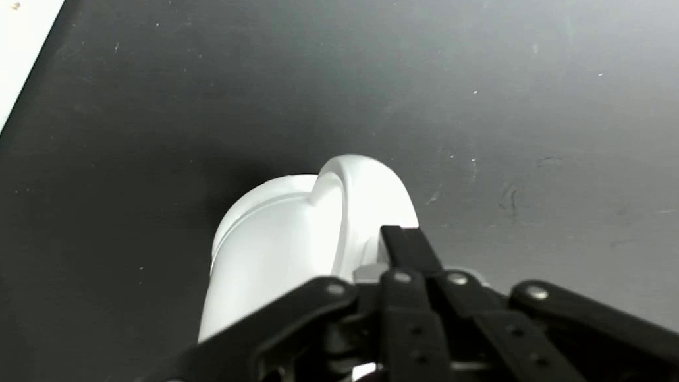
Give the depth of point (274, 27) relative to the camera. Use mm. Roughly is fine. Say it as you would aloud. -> three hundred millimetres
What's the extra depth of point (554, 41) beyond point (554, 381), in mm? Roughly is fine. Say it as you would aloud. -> two hundred forty-four millimetres
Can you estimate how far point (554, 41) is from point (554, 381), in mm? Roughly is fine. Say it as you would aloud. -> two hundred ninety-six millimetres
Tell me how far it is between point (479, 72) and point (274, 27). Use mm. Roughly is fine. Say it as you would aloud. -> one hundred thirty-eight millimetres
